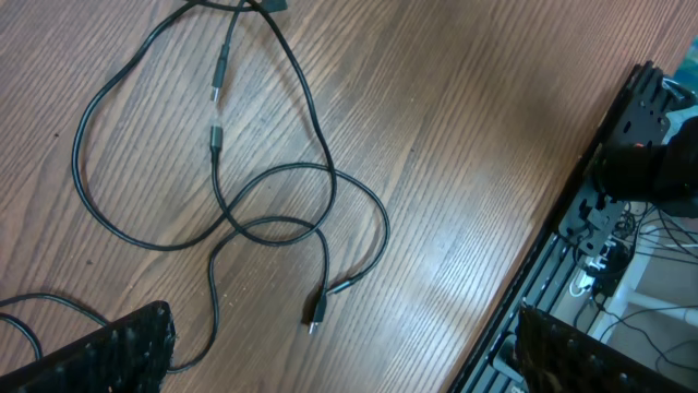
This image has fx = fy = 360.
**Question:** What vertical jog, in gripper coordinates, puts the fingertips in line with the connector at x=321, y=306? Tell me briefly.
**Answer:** It's 197 mm down.

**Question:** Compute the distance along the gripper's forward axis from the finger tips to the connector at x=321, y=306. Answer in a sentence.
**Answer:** The approach-axis offset between the TCP and the connector at x=321, y=306 is 216 mm.

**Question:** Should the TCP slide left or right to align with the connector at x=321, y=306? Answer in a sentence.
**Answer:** Relative to my fingers, the connector at x=321, y=306 is on my left.

